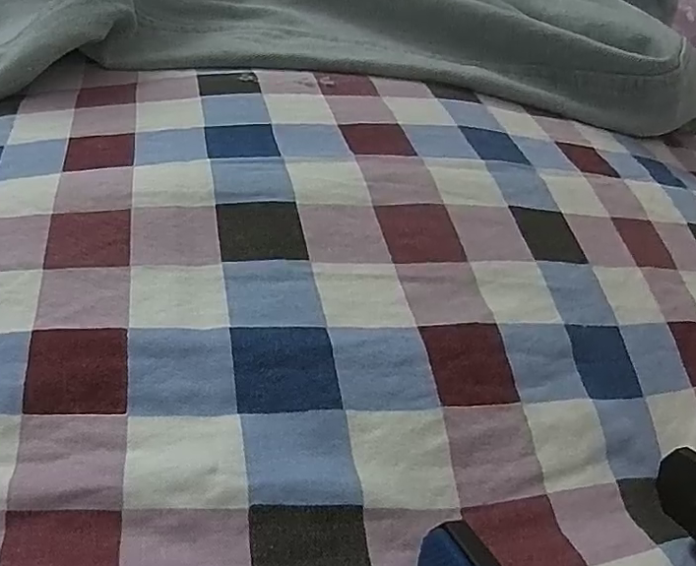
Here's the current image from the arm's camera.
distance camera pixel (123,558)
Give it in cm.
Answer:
approx. 11 cm
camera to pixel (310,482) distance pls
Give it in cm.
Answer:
approx. 14 cm
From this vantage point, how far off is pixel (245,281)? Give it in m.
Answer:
approx. 0.18 m
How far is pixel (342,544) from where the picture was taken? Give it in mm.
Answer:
approx. 129 mm
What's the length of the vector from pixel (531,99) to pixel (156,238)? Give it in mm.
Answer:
approx. 239 mm
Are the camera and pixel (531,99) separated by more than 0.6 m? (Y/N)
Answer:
N
